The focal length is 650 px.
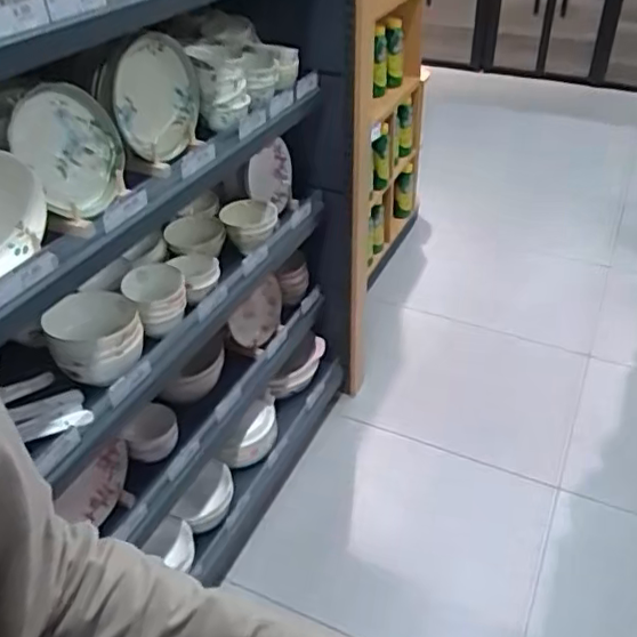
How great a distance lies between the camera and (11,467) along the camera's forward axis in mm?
335

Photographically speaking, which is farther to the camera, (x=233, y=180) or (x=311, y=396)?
(x=311, y=396)

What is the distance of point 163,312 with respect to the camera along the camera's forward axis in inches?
47.51

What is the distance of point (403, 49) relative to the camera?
2.361 metres

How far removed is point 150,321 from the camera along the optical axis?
1.203m

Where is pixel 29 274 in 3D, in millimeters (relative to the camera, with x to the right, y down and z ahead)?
(-385, -59, 884)

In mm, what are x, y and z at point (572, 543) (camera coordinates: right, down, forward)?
(678, 600, 1748)

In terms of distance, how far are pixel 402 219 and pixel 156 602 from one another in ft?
8.313

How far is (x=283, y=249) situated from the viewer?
1635 mm

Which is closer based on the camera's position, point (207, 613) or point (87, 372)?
point (207, 613)

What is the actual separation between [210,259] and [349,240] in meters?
0.600

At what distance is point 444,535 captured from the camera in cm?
189.3

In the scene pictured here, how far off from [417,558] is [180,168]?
4.283 feet

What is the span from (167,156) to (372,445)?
1.220 metres

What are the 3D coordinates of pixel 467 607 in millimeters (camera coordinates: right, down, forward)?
(375, 727, 1664)

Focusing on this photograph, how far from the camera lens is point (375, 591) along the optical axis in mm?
1680

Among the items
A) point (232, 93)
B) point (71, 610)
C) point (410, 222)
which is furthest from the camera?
point (410, 222)

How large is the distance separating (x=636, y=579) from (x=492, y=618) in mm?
370

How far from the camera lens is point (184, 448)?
1.431 metres

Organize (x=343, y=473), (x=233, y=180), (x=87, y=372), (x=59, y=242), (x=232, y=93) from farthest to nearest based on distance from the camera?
(x=343, y=473) > (x=233, y=180) > (x=232, y=93) > (x=87, y=372) > (x=59, y=242)

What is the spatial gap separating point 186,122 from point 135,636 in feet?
3.182

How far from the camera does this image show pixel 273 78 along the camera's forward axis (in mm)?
1357

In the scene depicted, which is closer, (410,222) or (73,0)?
(73,0)
